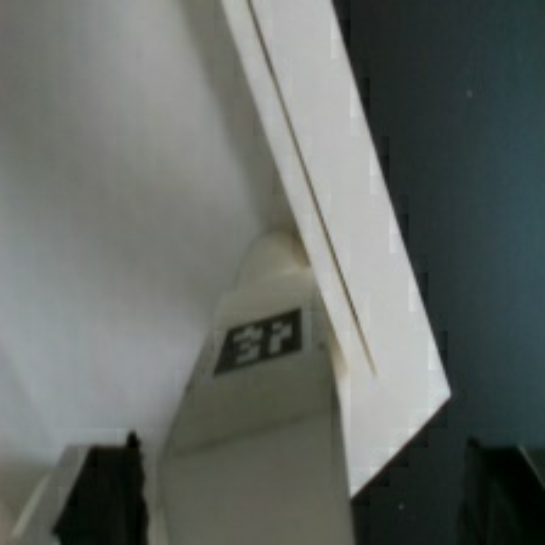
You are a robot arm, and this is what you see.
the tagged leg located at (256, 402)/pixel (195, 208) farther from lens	Pixel (195, 208).
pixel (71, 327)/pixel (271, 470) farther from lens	Pixel (71, 327).
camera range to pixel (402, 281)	13 cm.
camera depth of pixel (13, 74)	14 cm.
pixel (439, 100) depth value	15 cm.
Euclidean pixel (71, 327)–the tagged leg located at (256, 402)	11 cm.
